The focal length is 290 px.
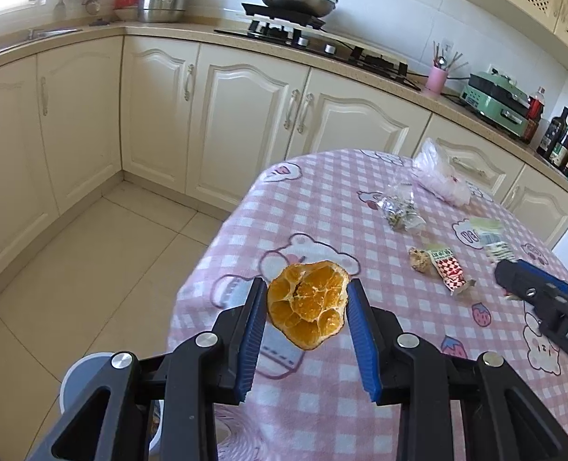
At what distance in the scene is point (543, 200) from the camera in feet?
2.487

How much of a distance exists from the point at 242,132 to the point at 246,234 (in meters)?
0.832

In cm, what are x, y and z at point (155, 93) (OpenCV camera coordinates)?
(-52.5, -53.6, 98.1)

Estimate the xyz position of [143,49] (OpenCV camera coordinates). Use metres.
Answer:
(-0.572, -0.695, 0.874)

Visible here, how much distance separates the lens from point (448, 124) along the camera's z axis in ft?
2.467

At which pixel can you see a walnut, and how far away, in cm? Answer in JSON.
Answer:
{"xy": [418, 258], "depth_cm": 26.0}

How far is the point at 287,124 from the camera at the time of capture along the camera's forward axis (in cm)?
92.3

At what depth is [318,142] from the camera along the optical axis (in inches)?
36.57

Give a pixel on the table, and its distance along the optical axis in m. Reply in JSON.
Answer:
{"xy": [329, 199], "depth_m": 0.313}

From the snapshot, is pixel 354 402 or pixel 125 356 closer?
pixel 125 356

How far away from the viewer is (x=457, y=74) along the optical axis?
1.052 meters

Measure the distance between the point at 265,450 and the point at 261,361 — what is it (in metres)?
0.061

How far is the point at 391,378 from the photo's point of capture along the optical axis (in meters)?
0.065

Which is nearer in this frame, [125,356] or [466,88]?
[125,356]

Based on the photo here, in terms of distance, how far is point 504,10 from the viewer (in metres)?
0.666

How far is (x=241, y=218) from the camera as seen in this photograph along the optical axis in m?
0.262

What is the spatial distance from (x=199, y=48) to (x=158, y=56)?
7.84 inches

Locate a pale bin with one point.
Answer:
[87, 378]

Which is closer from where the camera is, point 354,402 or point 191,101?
point 354,402

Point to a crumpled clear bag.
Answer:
[399,211]

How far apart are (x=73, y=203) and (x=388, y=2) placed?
66.40 inches

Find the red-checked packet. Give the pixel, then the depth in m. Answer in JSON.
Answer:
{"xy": [448, 267], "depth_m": 0.257}
